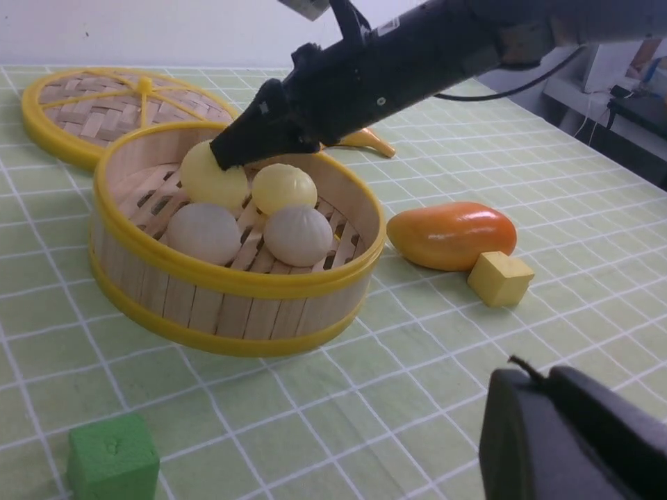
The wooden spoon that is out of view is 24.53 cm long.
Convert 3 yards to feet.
3 yards is equal to 9 feet.
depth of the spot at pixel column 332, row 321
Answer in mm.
445
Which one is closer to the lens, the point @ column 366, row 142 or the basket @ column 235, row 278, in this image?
basket
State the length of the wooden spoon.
24.53 cm
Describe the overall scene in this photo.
A black robotic gripper reaches into a round bamboo steamer holding several pale, rounded items on a table with a light green checked surface. The steamer's woven lid lies behind it, and an orange-red fruit-like object and some small blocks are nearby. Part of another dark object shows at the lower right.
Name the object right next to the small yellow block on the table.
The orange-red mango-like object
